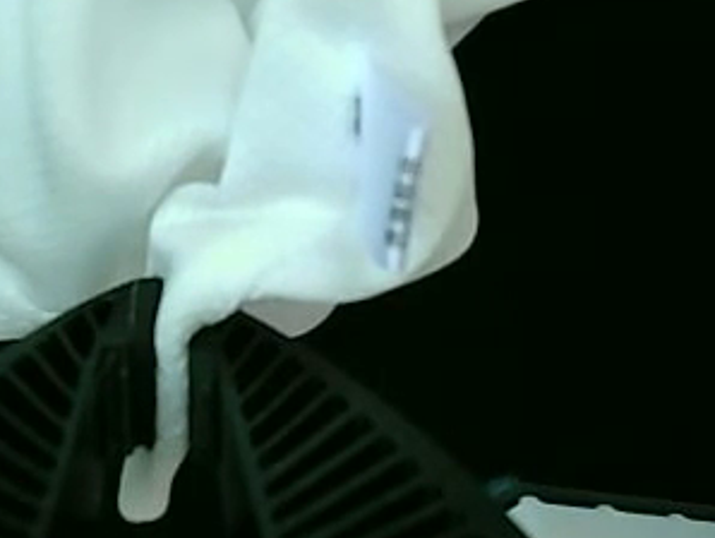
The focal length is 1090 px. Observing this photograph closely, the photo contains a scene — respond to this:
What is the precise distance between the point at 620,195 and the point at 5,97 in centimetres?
9.2

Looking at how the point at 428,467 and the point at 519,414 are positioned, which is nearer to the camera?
the point at 428,467

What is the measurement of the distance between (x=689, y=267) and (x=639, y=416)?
3.6cm

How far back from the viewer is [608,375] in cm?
19.3

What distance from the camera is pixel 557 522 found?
0.718 feet

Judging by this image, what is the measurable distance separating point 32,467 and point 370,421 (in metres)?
0.037

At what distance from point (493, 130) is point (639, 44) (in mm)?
23

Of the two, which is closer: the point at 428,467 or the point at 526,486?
the point at 428,467

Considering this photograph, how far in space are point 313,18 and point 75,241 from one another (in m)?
0.053

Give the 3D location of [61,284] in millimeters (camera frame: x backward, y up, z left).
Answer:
(-176, -3, 48)

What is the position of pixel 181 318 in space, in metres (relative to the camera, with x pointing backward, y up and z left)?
(-0.151, -0.007, 0.024)

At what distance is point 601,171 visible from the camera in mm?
162

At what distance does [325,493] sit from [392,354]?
2.68 inches

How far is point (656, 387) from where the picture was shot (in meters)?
0.197

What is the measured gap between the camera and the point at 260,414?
5.07 inches

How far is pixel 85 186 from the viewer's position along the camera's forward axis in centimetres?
16.3

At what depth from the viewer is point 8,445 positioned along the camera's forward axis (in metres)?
0.119

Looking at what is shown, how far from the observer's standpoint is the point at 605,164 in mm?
162

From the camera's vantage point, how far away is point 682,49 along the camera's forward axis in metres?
0.150

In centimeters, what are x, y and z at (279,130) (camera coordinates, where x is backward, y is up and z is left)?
(-15.7, 2.0, 1.1)
